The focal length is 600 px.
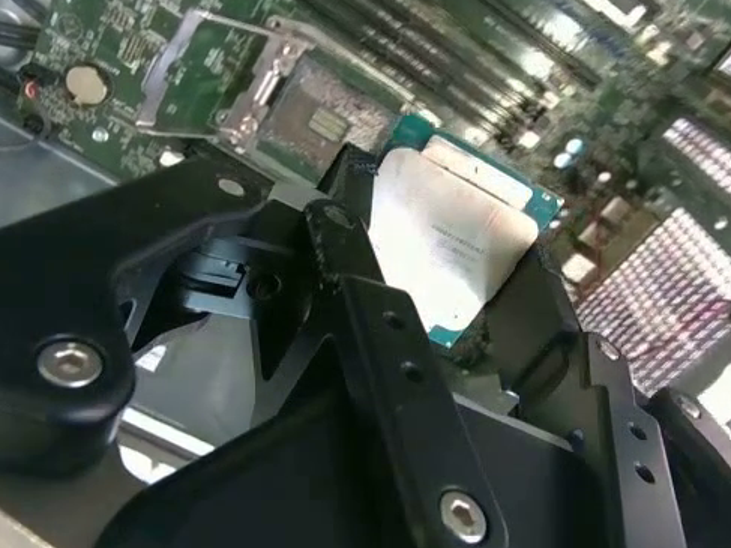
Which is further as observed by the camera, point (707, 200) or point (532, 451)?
point (707, 200)

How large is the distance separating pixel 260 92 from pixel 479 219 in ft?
0.63

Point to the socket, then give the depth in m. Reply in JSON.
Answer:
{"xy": [318, 125], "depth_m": 0.314}

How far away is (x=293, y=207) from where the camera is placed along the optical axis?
0.402ft

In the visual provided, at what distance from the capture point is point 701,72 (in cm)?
28.5

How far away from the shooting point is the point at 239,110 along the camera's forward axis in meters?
0.30

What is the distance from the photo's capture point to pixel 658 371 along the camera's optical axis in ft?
0.79

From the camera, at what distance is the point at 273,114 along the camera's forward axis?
0.31m

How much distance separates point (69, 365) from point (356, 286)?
0.04 m

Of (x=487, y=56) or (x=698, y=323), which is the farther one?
(x=487, y=56)

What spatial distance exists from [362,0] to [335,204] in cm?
19.8

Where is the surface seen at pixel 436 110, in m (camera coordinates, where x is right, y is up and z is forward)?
(0.037, 0.086, 0.307)

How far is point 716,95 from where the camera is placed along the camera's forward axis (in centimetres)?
25.2

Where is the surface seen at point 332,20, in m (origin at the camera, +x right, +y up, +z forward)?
(-0.016, 0.124, 0.287)

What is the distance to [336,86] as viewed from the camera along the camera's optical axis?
11.90 inches

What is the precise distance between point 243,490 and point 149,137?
0.30 meters

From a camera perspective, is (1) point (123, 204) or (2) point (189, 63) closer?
(1) point (123, 204)

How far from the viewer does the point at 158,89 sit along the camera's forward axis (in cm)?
25.4
